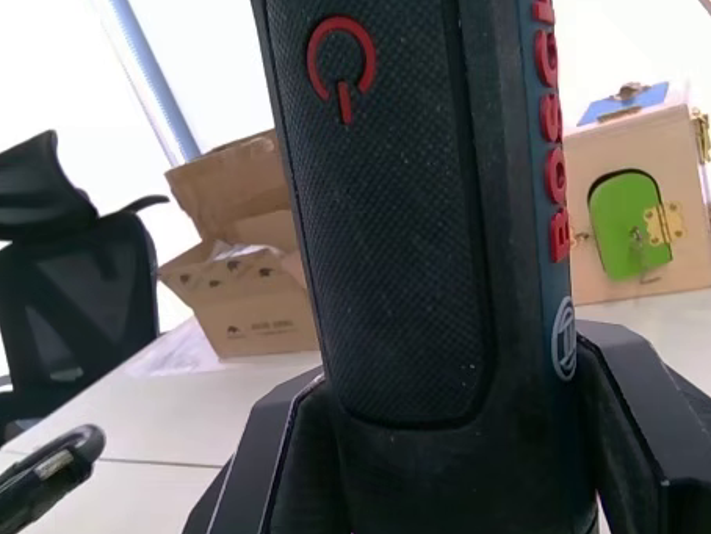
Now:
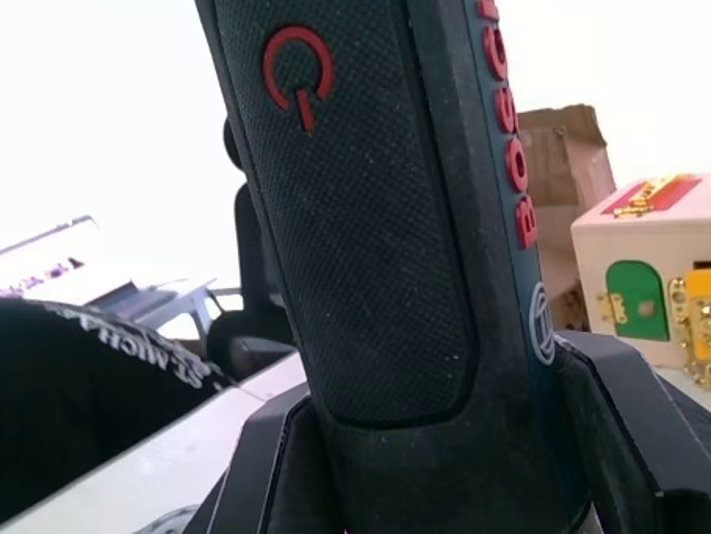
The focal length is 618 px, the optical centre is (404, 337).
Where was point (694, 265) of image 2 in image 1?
hidden
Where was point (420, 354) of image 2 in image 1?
moved
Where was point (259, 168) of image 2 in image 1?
on the gripper
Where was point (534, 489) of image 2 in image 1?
on the gripper
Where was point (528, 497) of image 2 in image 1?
on the gripper
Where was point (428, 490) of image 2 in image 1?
on the gripper
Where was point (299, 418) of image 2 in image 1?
on the gripper
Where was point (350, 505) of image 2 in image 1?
on the gripper
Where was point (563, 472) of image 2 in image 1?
on the gripper
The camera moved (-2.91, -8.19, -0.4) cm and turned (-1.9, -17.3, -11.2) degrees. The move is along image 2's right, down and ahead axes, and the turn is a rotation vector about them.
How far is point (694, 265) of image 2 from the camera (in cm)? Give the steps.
Same point in image 1: hidden, so can't triangulate
Depth by eye ≈ 44.9 cm
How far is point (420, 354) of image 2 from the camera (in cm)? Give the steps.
Same point in image 1: it moved, so can't triangulate
Depth by eye ≈ 7.3 cm
